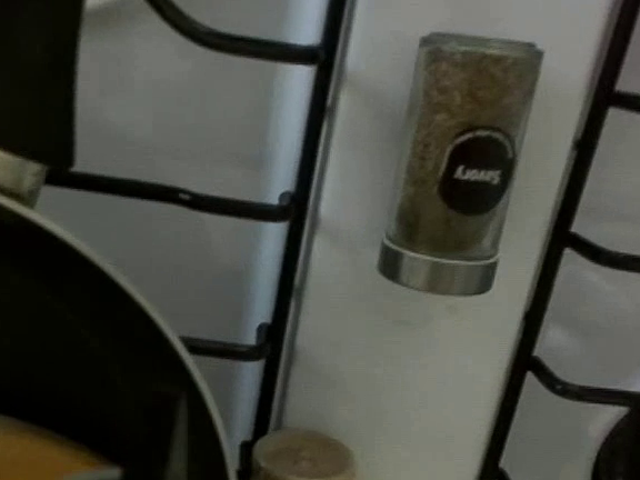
object width the round black label at pixel column 476, row 180: 2.5 centimeters.
camera range to the round black label at pixel column 476, row 180: 29.1 centimeters.
